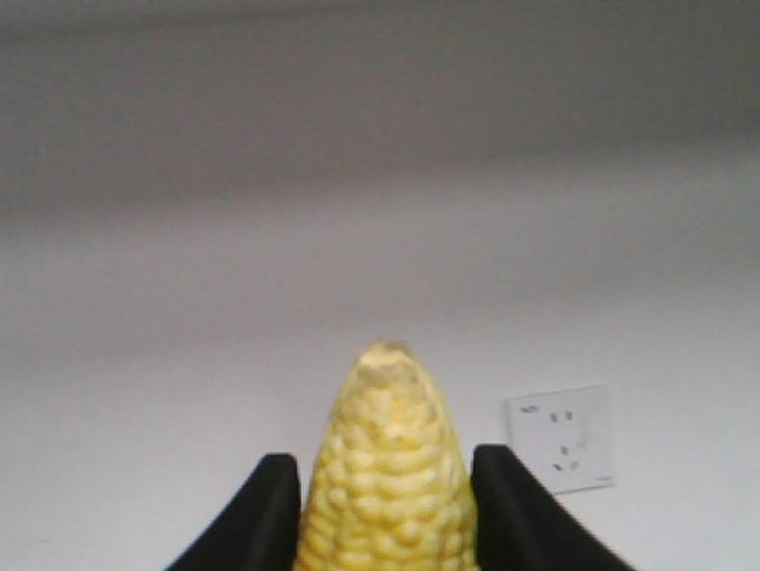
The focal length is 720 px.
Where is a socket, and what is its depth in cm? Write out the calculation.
Position in the image: (559, 436)
Opposite edges: (555, 391), (568, 493)
Span in pixels = √((568 − 555)² + (493 − 391)²) = 103 px
True span ≈ 9.0 cm
Distance = focal length × true span / span in pixels = 720 × 9.0 / 103 = 62.9 cm
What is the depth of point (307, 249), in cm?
60.4
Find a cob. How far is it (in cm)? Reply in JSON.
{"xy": [387, 551], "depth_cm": 9.0}
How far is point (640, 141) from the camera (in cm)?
63.0
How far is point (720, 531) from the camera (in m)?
0.648
